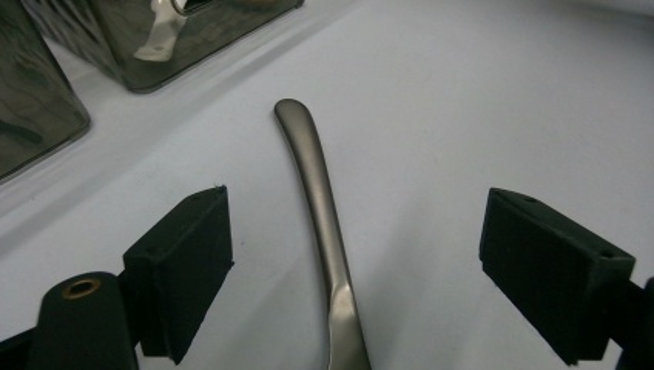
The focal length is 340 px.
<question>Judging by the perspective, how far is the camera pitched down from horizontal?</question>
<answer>~54 degrees.</answer>
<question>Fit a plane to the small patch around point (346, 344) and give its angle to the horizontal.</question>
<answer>~1 degree.</answer>
